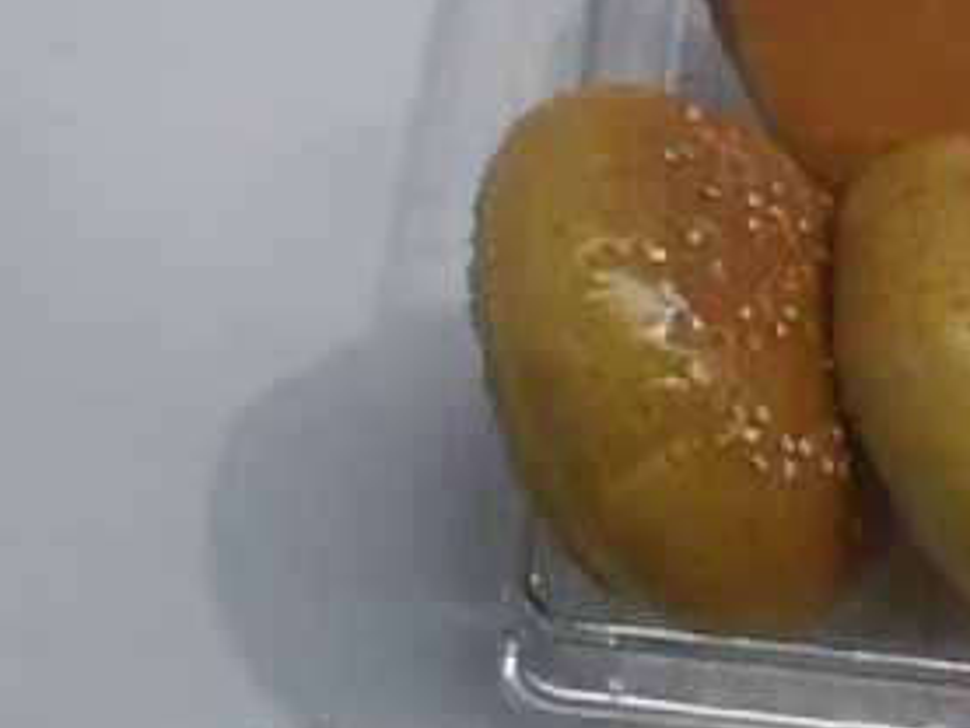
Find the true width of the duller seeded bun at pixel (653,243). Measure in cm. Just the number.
5.3

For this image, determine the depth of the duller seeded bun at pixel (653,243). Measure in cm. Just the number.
24.9

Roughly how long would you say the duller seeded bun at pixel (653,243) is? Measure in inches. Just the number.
3.2

